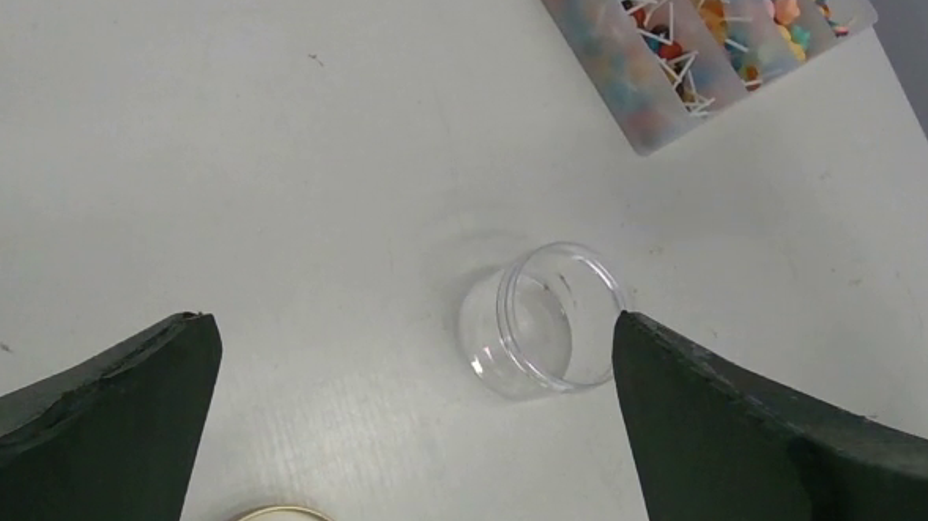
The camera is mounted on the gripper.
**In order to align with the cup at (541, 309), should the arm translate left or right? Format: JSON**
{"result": "right"}

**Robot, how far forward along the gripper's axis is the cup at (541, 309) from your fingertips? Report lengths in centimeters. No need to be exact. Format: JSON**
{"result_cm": 17}

